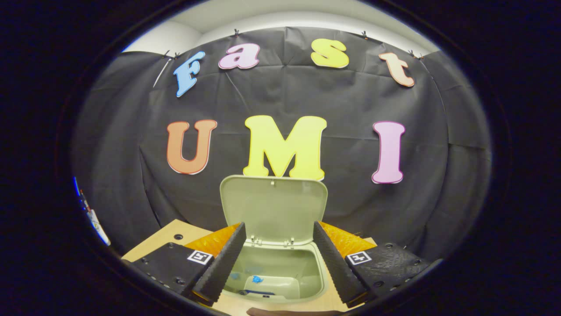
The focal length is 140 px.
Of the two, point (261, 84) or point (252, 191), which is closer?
point (252, 191)

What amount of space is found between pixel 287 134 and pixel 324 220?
18.34 inches

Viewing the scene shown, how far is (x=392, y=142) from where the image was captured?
45.3 centimetres

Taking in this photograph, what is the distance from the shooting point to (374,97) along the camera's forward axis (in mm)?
462

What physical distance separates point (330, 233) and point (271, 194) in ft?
0.458

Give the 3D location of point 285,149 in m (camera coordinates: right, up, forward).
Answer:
(0.012, 0.060, 0.573)

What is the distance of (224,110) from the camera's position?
567mm

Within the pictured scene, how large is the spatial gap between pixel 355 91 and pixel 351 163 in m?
0.369

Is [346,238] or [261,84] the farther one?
[261,84]

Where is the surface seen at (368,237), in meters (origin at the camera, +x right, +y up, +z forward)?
(0.479, -0.472, 0.554)

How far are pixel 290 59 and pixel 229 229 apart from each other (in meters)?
0.764

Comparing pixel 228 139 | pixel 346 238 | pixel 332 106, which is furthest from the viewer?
pixel 228 139

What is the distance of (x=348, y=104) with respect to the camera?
0.502 m

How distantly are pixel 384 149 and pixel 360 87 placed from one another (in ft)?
1.105

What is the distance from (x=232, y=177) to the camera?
22.3 centimetres

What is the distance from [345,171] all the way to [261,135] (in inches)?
15.30

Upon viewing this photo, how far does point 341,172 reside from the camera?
538 millimetres

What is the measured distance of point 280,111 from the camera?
560mm

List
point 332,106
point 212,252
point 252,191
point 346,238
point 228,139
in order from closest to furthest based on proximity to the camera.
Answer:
point 212,252 < point 346,238 < point 252,191 < point 332,106 < point 228,139

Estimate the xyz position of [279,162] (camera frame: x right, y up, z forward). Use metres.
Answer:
(-0.012, 0.003, 0.581)

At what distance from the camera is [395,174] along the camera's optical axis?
0.461 metres

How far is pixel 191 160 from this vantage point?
0.575 meters
